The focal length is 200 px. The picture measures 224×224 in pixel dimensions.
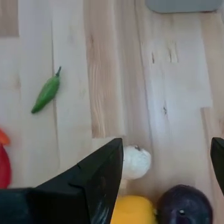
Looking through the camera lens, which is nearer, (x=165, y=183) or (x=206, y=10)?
(x=165, y=183)

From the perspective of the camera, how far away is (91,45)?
294 millimetres

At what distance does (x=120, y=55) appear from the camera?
0.291 m

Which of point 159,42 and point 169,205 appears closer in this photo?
point 169,205

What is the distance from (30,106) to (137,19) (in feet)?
0.634

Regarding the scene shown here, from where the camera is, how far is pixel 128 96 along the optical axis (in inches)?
11.09

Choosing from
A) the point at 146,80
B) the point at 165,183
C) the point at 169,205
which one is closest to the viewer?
the point at 169,205

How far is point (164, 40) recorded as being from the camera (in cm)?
29.3

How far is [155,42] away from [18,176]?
255 mm

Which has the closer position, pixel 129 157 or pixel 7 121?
pixel 129 157

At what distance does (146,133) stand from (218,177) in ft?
0.603

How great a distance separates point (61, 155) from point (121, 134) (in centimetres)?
8.0

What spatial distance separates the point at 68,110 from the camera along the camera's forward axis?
28.1 centimetres

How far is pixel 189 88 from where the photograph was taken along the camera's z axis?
0.921ft

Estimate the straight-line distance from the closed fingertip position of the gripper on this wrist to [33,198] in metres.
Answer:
0.079

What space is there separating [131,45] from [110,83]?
0.065 metres

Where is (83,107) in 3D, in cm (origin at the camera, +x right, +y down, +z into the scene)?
(-3.7, -0.6, 28.2)

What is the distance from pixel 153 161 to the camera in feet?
0.878

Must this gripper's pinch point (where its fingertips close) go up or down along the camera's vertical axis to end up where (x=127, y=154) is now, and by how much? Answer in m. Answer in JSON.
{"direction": "down", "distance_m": 0.031}

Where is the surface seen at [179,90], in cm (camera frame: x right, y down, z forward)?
(9.7, -3.1, 28.1)

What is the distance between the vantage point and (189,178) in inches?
10.32

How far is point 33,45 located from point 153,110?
18.6cm

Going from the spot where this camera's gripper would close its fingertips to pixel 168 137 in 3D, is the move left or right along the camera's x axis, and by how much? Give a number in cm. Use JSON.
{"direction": "right", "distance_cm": 4.8}

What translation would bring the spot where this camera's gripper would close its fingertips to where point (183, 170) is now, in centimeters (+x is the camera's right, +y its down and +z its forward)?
(6.7, 6.1, 15.9)

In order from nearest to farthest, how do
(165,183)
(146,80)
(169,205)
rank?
1. (169,205)
2. (165,183)
3. (146,80)

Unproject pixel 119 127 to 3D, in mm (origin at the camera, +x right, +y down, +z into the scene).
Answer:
(11, 21, 276)

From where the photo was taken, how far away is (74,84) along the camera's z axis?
0.287 metres
